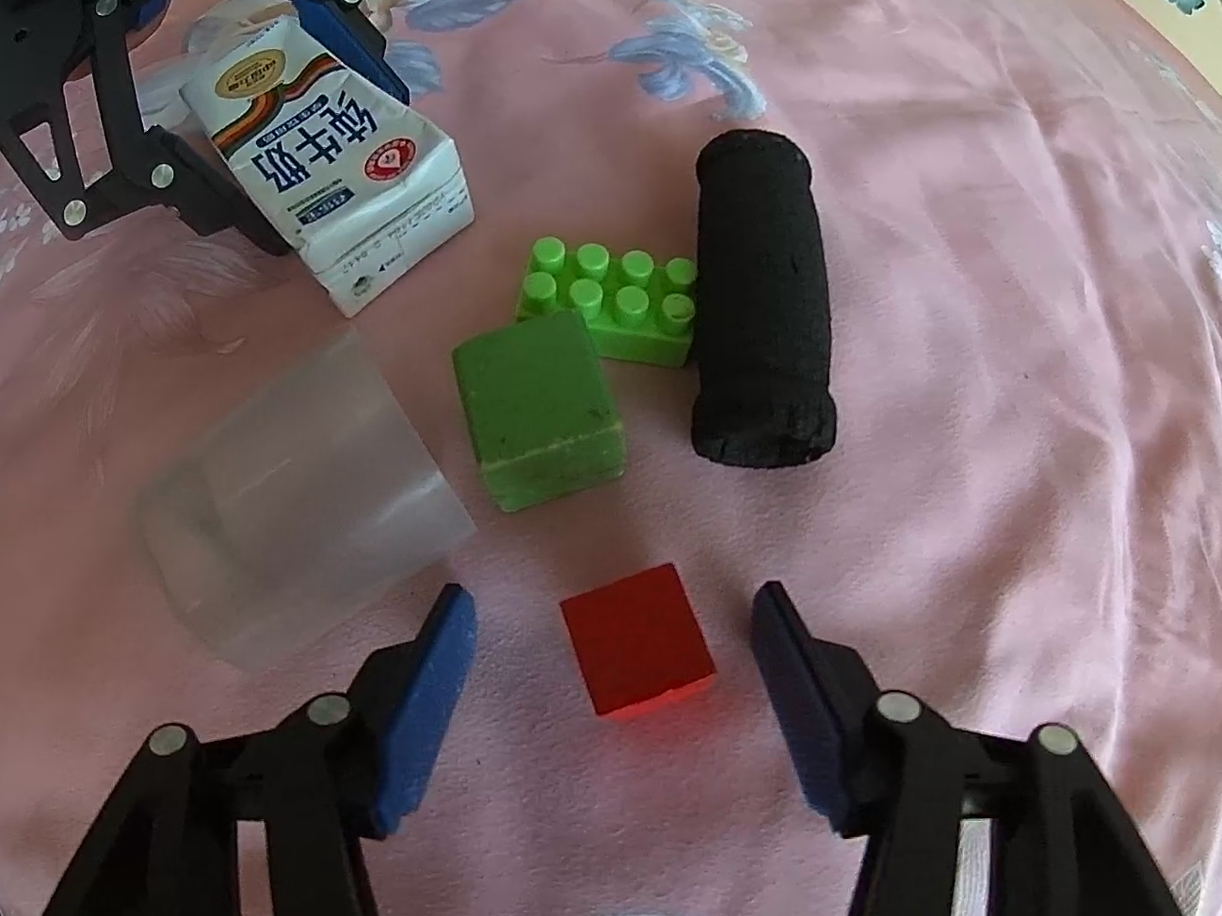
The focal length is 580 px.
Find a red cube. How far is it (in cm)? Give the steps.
Position in the image: (635, 635)
Opposite edges: (579, 665), (697, 621)
Span in pixels = √((697 - 579)² + (665 - 621)²) = 126 px
Actual span ≈ 2.0 cm
Distance = focal length · actual span / span in pixels = 580 · 2.0 / 126 = 9.2 cm
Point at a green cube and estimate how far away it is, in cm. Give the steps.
Position in the image: (541, 419)
Opposite edges: (470, 432), (608, 386)
Span in pixels = √((608 - 470)² + (432 - 386)²) = 145 px
Actual span ≈ 2.8 cm
Distance = focal length · actual span / span in pixels = 580 · 2.8 / 145 = 11.2 cm
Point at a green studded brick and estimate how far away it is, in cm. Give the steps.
Position in the image: (635, 308)
Opposite edges: (521, 288), (694, 315)
Span in pixels = √((694 - 521)² + (315 - 288)²) = 175 px
Actual span ≈ 4.0 cm
Distance = focal length · actual span / span in pixels = 580 · 4.0 / 175 = 13.3 cm
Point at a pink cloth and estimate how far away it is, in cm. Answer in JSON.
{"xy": [1090, 499], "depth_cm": 13.7}
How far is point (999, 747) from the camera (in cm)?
6.8
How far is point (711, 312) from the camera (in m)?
0.126
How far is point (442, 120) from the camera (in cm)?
17.4
